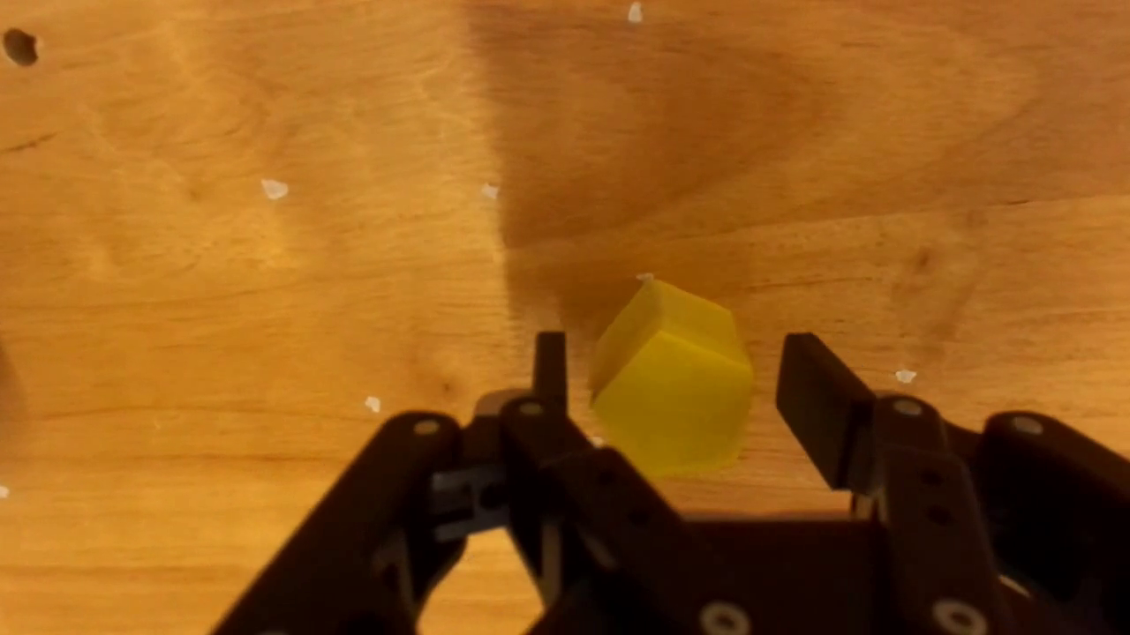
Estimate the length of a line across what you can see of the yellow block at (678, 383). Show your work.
Real span: about 4.1 cm
Opposite edges: (591, 363), (752, 401)
Span in the image = sqrt((752 - 591)^2 + (401 - 363)^2) = 165 px
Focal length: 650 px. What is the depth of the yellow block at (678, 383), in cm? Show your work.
Depth = focal length * real span / span in the image = 650 * 4.1 / 165 = 16.2 cm
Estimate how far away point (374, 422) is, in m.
0.209
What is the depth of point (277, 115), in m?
0.179
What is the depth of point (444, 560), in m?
0.115
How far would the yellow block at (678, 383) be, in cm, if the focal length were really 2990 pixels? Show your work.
Depth = focal length * real span / span in the image = 2990 * 4.1 / 165 = 74.3 cm
